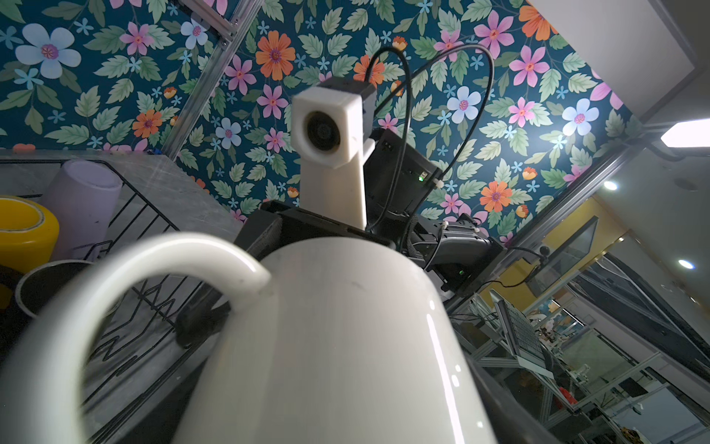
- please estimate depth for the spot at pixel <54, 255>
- About 33.3 centimeters.
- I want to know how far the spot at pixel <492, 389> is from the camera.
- About 7.4 centimeters.
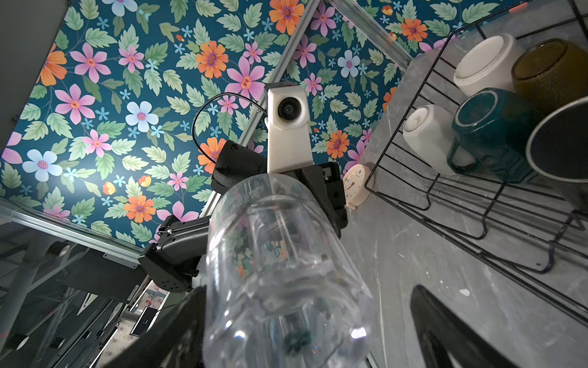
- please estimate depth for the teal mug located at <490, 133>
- About 24.0 centimeters.
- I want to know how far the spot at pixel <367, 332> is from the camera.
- About 8.7 centimeters.
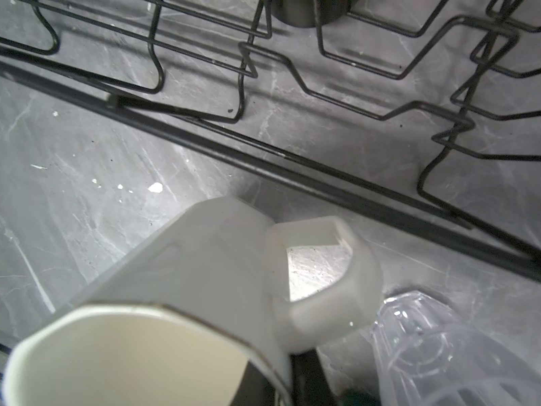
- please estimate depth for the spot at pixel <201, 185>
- About 20.0 centimeters.
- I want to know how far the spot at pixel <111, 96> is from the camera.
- About 7.7 centimeters.
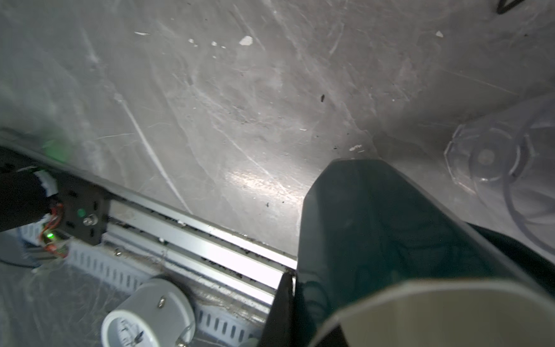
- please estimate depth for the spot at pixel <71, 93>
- About 29.2 centimeters.
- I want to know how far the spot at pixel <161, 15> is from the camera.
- About 23.6 centimeters.
